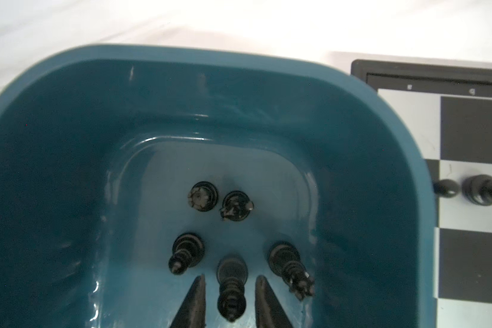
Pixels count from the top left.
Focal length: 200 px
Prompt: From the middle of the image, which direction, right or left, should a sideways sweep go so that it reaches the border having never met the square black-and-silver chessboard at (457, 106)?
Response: left

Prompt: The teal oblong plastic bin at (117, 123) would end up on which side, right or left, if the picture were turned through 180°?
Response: right

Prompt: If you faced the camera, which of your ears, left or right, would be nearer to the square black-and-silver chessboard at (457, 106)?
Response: left

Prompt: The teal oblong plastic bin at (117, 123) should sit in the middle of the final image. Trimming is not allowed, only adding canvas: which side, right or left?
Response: left

